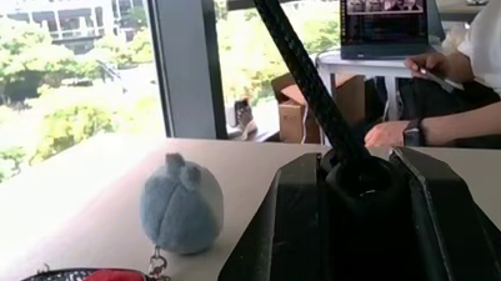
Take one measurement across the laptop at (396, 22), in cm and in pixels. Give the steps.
Real span ≈ 21.6 cm
Edge pixels: (342, 24), (428, 21)
Apparent span = √((428 - 342)² + (24 - 21)²) = 86 px
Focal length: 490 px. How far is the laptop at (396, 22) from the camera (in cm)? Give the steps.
Depth = focal length × real span / apparent span = 490 × 21.6 / 86 = 123.1 cm
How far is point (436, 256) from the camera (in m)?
0.063
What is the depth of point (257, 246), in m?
0.067
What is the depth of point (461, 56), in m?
1.037
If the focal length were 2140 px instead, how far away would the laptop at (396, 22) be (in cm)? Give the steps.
Depth = focal length × real span / apparent span = 2140 × 21.6 / 86 = 537.5 cm
